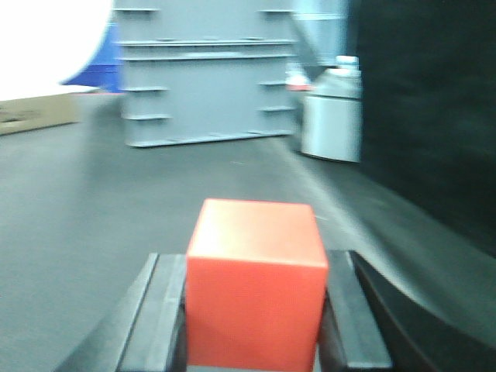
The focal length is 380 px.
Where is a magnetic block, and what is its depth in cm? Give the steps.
Location: (257, 263)
Edge pixels: (186, 281), (324, 290)
Span in pixels = √((324 - 186)² + (290 - 281)²) = 138 px
Physical span ≈ 3.3 cm
Distance = focal length · physical span / span in pixels = 380 · 3.3 / 138 = 9.1 cm
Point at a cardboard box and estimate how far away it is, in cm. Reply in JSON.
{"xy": [47, 106], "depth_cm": 99.5}
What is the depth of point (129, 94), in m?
0.793
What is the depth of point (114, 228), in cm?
57.2
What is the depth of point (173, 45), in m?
0.790
